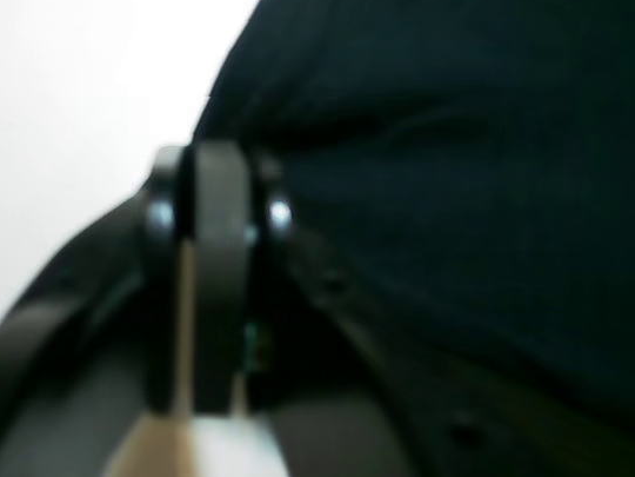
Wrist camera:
- camera range to pixel (568, 225): 174 millimeters.
- camera range gap the T-shirt seen at (610, 91) over pixel (17, 412): 125 millimeters.
- pixel (579, 14) camera distance: 190 millimeters.
